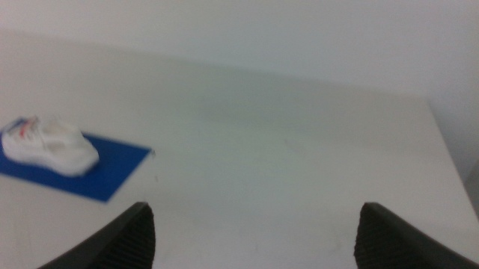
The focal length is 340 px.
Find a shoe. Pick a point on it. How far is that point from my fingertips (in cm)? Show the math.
Where the fingertips would meet: pixel (258, 223), depth ~ 11.9 cm
Shoe: pixel (49, 146), depth ~ 39.5 cm
Forward = object depth - fingertip depth = 39.5 - 11.9 = 27.6 cm
Right of the fingertips ~ -22.7 cm
Down from the fingertips ~ -1.7 cm
Total distance = sqrt(forward**2 + right**2 + down**2) = sqrt(27.6**2 + (-22.7)**2 + (-1.7)**2) = 35.8 cm
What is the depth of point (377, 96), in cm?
60.7
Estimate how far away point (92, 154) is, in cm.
40.6
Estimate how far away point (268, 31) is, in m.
0.626
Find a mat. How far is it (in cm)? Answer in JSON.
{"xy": [113, 168], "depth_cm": 41.0}
